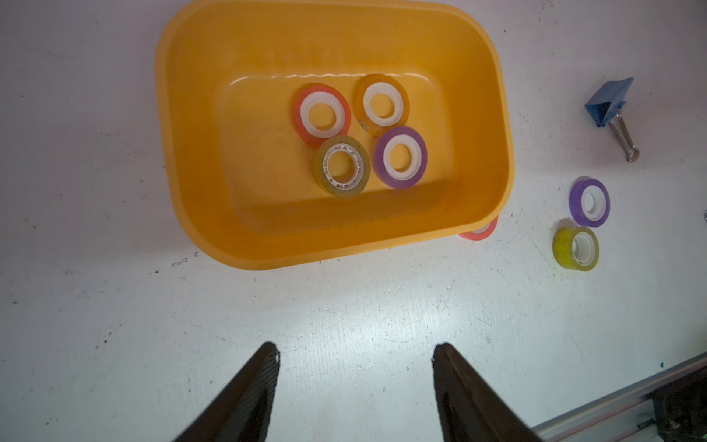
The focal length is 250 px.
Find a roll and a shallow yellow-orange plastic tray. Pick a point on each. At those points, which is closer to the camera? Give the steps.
Roll: at (575, 244), depth ≈ 27.8 cm
Shallow yellow-orange plastic tray: at (239, 52), depth ≈ 19.7 cm
Comparison: 19.7 < 27.8
Answer: shallow yellow-orange plastic tray
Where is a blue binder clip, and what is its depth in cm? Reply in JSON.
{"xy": [605, 105], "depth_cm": 29.5}
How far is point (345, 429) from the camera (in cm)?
22.6
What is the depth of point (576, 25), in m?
0.307
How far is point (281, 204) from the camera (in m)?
0.219
